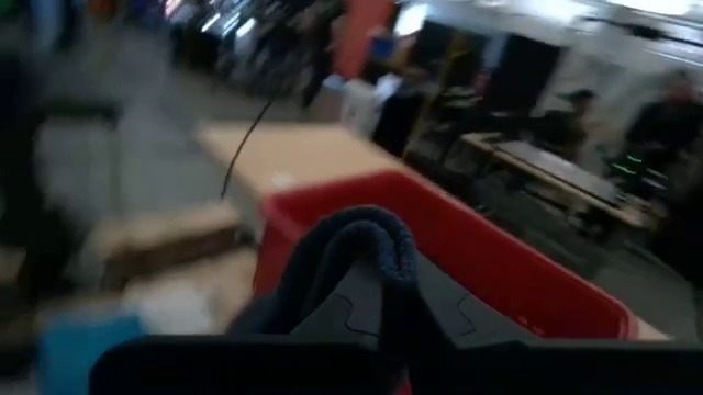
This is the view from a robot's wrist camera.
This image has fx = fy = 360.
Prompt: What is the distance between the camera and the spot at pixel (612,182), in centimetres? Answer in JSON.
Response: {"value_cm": 263}

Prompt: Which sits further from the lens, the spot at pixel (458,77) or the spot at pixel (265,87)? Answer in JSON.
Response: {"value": "spot at pixel (265,87)"}

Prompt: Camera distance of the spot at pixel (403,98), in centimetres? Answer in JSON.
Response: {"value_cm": 284}

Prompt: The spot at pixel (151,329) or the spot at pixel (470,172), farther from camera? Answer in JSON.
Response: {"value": "spot at pixel (470,172)"}

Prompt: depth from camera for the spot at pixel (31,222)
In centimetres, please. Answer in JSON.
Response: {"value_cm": 47}

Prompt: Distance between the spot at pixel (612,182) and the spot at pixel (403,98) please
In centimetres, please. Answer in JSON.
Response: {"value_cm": 168}

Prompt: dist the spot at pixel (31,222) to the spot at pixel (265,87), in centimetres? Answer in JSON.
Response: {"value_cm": 422}

